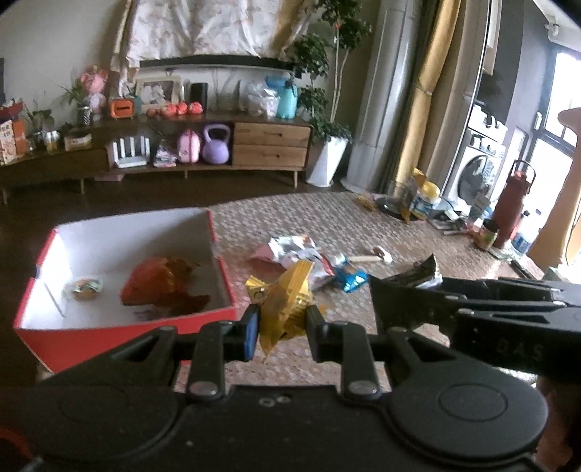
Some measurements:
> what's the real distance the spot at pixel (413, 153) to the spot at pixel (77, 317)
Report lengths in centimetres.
203
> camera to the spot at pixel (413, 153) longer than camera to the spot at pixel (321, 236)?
Yes
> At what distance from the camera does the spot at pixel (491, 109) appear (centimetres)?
147
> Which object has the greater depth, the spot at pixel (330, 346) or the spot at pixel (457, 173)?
spot at pixel (457, 173)
